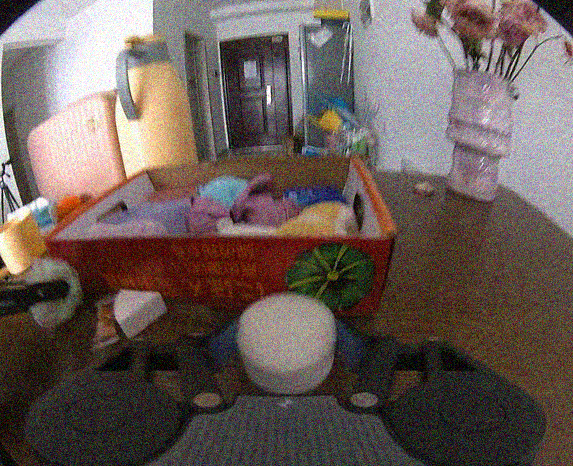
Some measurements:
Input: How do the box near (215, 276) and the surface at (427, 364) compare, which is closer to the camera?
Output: The surface at (427, 364)
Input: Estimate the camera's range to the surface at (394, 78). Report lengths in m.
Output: About 1.26 m
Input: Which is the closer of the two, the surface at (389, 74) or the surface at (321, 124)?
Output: The surface at (389, 74)
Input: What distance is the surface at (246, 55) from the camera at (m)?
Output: About 3.54 m
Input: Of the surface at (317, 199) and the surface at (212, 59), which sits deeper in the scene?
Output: The surface at (212, 59)
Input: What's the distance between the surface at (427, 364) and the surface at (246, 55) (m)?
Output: About 4.96 m
